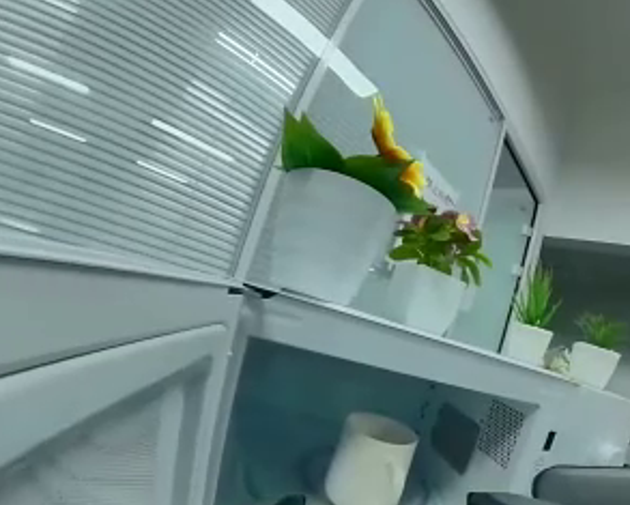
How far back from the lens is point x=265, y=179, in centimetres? 92.7cm.
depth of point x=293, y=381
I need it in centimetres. 46.9cm.
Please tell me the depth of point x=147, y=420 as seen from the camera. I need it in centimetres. 12.5cm.
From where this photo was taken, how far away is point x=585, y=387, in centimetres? 23.3cm.
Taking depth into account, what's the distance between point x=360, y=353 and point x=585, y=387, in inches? 9.6in.
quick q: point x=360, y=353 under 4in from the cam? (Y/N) N.
